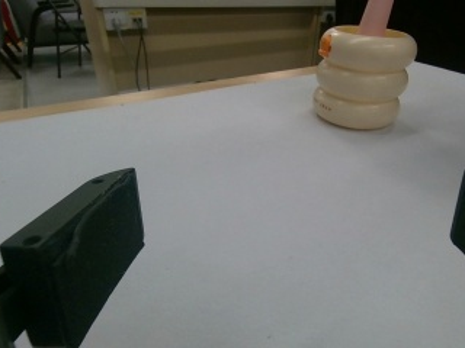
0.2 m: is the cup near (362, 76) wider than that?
no
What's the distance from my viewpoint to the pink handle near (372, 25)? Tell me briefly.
About 0.344 m.
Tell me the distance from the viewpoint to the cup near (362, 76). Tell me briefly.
Looks like 0.326 m.
